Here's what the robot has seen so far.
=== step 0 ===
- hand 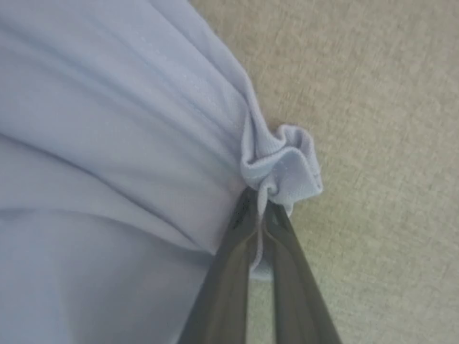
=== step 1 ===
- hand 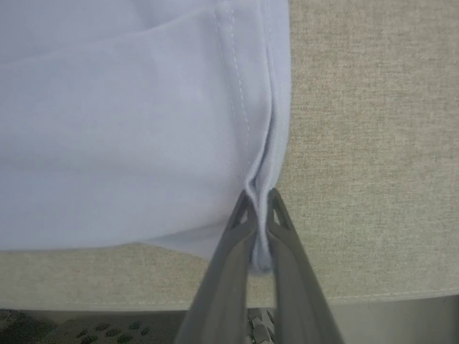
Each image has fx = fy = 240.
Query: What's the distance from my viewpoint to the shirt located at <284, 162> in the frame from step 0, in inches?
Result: About 3.6 inches.
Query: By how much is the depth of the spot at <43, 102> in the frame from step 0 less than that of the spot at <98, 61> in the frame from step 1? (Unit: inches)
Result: 0.8 inches.
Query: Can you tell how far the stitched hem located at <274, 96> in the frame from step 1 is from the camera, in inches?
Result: About 3.9 inches.
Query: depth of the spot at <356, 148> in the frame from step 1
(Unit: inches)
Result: About 4.1 inches.
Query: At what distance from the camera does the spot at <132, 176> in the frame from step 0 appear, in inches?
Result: About 3.7 inches.
